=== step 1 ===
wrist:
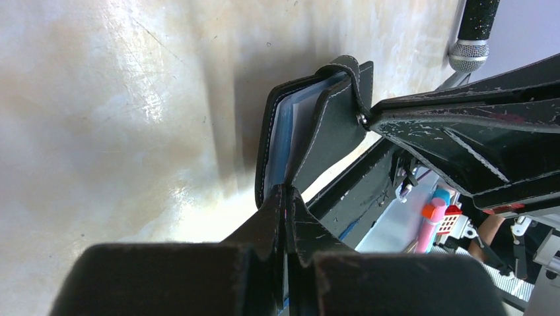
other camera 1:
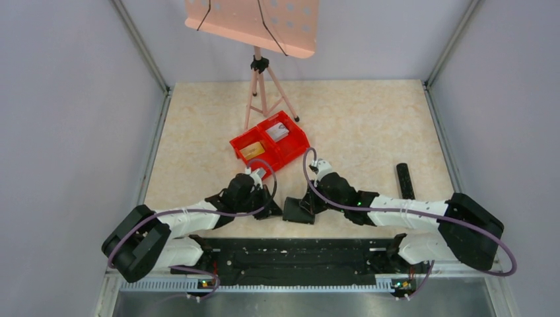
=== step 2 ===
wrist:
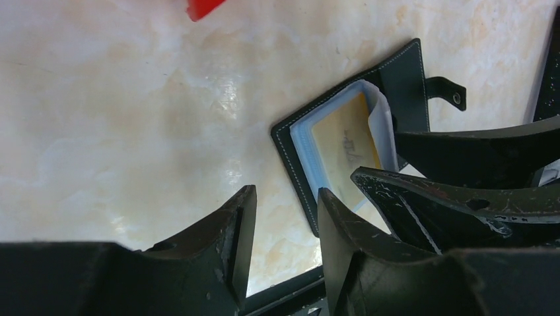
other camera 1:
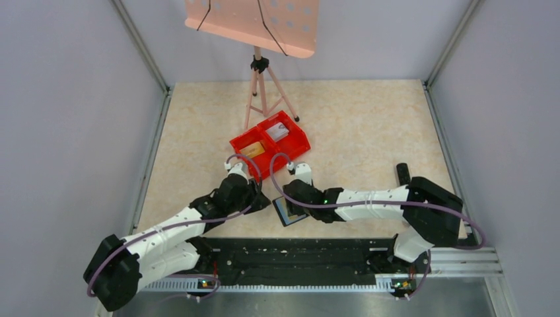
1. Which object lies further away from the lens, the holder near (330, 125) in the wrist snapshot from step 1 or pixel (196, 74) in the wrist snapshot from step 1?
the holder near (330, 125) in the wrist snapshot from step 1
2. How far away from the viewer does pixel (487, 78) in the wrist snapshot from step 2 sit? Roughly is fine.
33 cm
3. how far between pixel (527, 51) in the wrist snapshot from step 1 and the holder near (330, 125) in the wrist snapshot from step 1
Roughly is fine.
62 cm
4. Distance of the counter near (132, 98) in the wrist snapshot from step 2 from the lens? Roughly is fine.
14 cm
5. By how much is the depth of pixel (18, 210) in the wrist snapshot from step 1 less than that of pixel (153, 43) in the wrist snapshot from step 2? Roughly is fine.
5 cm
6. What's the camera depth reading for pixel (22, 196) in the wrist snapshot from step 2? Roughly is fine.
12 cm
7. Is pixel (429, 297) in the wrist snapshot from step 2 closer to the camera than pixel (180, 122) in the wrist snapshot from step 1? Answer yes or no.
yes
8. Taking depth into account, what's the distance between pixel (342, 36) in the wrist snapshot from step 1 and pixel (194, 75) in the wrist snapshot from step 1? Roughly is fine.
12 cm
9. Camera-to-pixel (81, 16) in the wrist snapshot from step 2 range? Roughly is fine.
12 cm
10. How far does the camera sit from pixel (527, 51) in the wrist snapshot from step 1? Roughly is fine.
54 cm
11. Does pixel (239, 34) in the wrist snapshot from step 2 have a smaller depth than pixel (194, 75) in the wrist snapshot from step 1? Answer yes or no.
no
